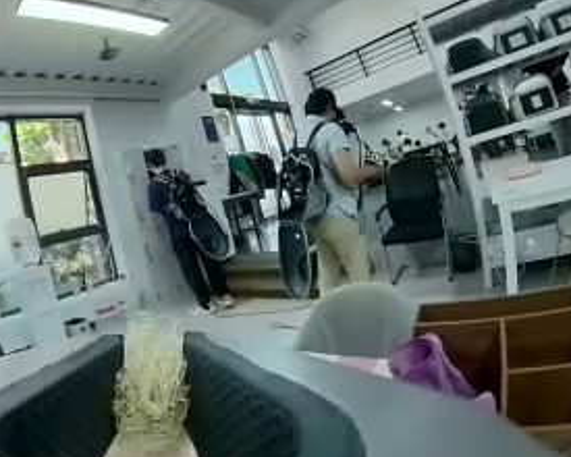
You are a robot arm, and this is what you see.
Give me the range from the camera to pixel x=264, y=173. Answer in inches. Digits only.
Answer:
212.1
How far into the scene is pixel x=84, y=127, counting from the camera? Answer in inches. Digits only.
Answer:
128.3
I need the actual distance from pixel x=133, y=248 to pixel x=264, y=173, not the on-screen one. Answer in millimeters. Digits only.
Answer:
2851
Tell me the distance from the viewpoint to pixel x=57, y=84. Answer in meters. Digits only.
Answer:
2.630
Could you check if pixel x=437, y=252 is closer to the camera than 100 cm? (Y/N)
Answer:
N
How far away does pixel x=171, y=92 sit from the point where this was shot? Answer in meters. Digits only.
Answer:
3.961
